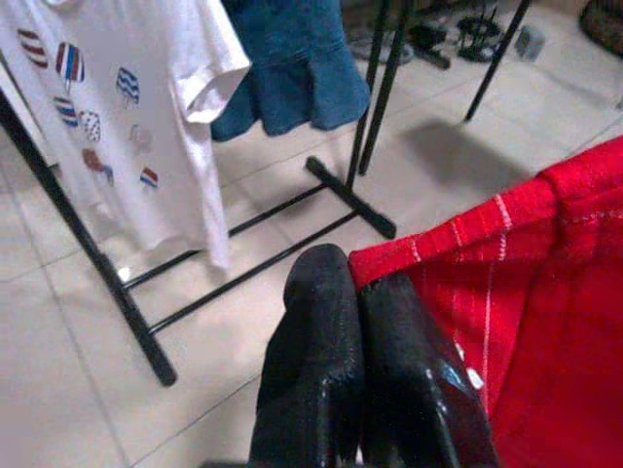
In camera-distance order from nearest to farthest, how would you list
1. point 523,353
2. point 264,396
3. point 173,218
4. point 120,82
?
point 264,396, point 523,353, point 120,82, point 173,218

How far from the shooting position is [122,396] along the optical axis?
757mm

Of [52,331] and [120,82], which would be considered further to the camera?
[52,331]

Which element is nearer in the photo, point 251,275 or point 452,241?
point 452,241

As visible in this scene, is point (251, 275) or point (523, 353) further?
point (251, 275)

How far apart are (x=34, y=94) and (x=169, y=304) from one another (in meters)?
0.467

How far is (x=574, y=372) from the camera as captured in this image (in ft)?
0.326

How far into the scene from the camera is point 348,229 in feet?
3.359

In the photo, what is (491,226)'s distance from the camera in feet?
0.225

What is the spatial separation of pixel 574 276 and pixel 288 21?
1.713ft

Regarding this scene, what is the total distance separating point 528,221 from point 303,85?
22.52 inches

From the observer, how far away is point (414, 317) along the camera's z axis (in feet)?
0.215

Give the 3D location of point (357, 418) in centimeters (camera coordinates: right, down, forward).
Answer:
(0.7, 2.8, 6.1)

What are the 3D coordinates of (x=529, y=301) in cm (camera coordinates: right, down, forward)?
(5.4, 1.7, 9.9)

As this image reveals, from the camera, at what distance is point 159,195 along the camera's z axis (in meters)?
0.657

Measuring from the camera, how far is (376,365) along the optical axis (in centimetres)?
6.2

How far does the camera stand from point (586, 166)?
69 millimetres

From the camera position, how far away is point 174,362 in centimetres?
79.2

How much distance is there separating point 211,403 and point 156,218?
0.360 m

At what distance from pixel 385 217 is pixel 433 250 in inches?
38.40

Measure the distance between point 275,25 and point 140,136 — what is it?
0.797 ft

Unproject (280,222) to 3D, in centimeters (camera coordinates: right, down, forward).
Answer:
(-8.6, -2.8, 102.4)

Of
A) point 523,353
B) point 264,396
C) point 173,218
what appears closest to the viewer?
point 264,396
